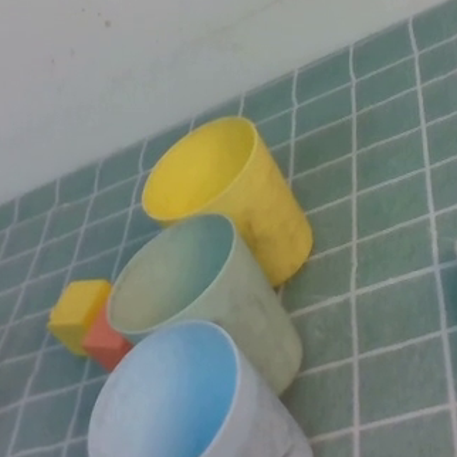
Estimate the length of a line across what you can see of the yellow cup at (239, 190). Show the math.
Real size: about 9.8 cm
Edge pixels: (168, 151), (309, 229)
Size in the image = sqrt((309 - 168)^2 + (229 - 151)^2) = 161 px
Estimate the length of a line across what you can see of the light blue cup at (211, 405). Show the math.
Real size: about 8.2 cm
Edge pixels: (95, 405), (281, 405)
Size in the image = 281 - 95 = 186 px
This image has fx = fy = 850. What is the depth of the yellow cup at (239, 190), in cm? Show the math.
Depth = focal length * real size / size in the image = 850 * 9.8 / 161 = 51.7 cm
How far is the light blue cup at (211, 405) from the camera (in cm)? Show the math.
Depth = focal length * real size / size in the image = 850 * 8.2 / 186 = 37.5 cm
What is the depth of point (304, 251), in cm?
50.6
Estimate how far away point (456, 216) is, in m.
0.469
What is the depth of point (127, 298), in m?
0.445
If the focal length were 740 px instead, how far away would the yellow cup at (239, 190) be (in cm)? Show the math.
Depth = focal length * real size / size in the image = 740 * 9.8 / 161 = 45.0 cm
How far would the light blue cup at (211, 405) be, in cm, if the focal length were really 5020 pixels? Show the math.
Depth = focal length * real size / size in the image = 5020 * 8.2 / 186 = 221.3 cm
